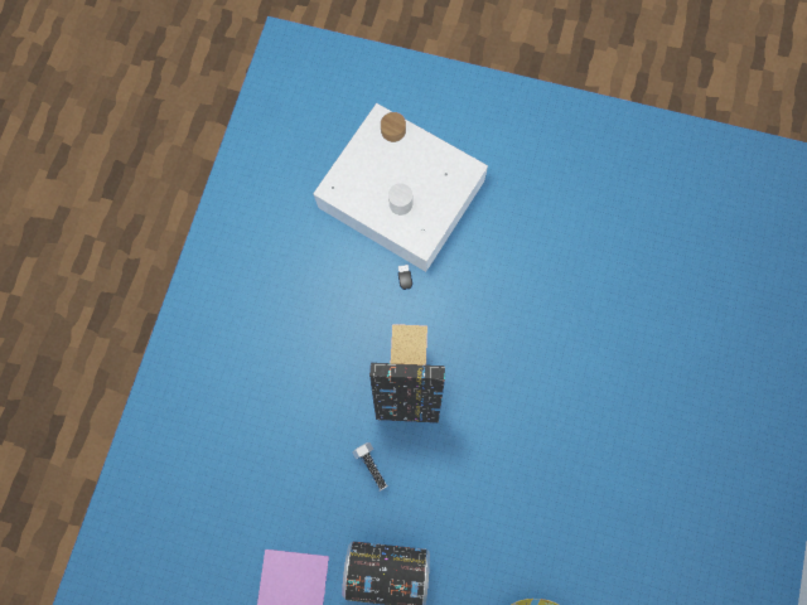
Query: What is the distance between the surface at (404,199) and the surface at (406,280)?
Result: 129 mm
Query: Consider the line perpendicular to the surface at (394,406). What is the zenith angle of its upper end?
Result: 77 degrees
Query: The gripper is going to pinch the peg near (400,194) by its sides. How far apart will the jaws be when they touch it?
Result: 35 mm
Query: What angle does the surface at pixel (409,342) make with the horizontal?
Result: 0 degrees
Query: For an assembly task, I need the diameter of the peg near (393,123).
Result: 39 mm
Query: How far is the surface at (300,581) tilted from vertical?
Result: 90 degrees
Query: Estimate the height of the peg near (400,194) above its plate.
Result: 37 mm
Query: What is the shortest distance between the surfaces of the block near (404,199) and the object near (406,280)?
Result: 7 mm
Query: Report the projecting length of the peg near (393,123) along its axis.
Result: 22 mm
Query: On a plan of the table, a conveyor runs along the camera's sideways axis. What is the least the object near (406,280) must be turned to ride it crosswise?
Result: 6 degrees
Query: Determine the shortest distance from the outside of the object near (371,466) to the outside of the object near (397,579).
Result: 70 mm
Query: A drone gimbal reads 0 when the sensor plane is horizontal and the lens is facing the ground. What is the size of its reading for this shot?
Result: 13 degrees
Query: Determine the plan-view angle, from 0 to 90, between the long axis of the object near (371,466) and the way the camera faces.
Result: 26 degrees
